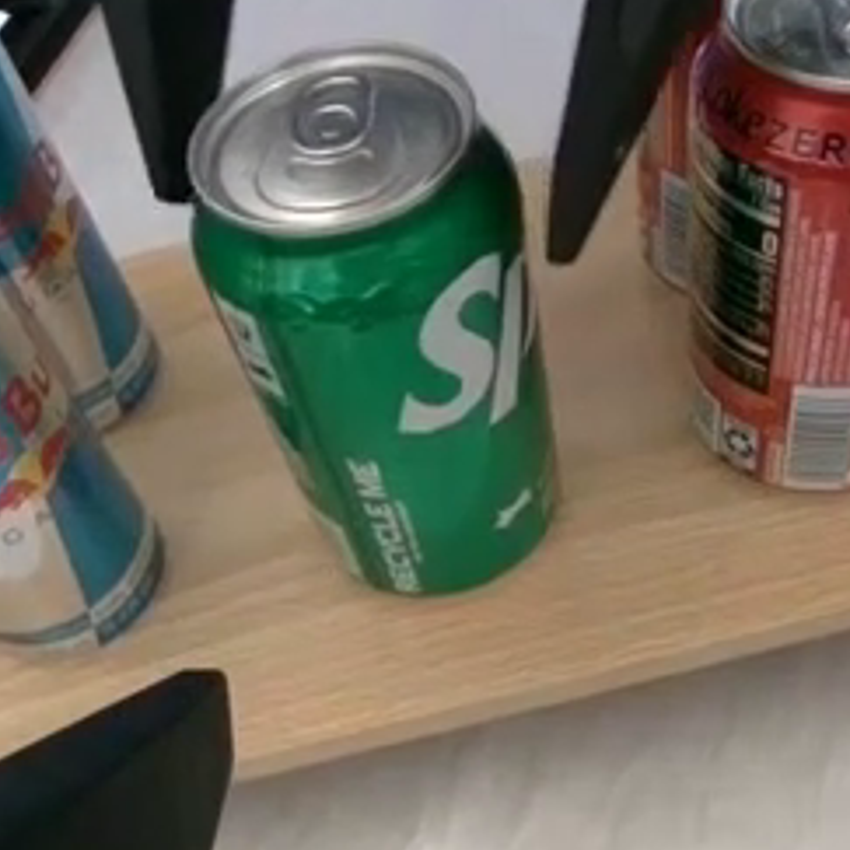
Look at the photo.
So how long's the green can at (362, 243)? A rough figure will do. ~0.13m
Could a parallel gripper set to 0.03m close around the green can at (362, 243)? no
